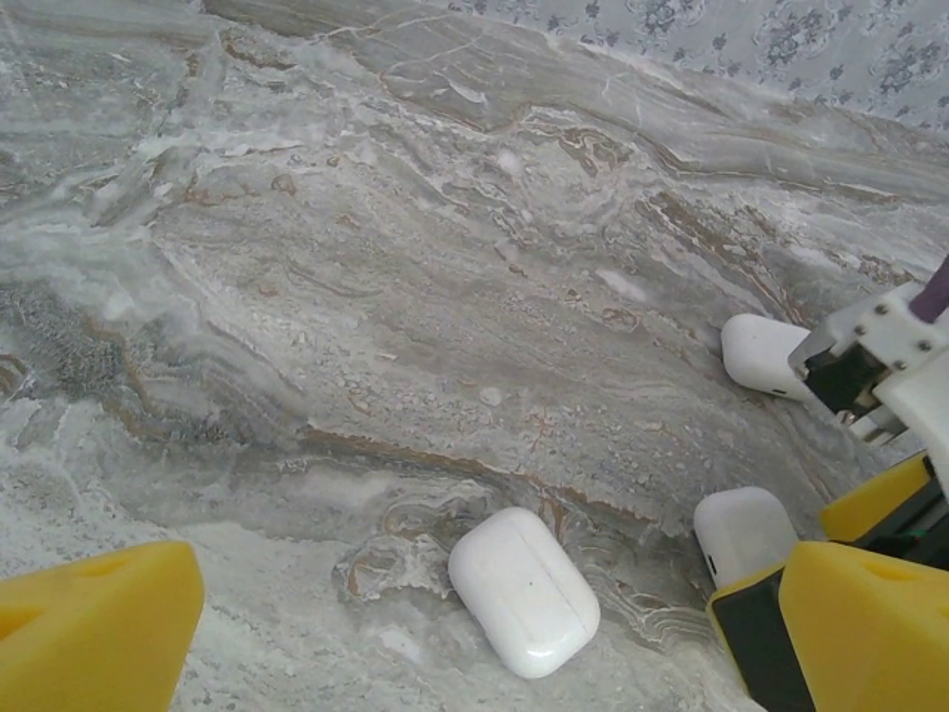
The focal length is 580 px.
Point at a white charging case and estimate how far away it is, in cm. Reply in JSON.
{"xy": [536, 607], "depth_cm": 21.9}
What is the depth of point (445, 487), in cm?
25.4
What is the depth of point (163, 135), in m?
0.322
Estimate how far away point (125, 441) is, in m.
0.234
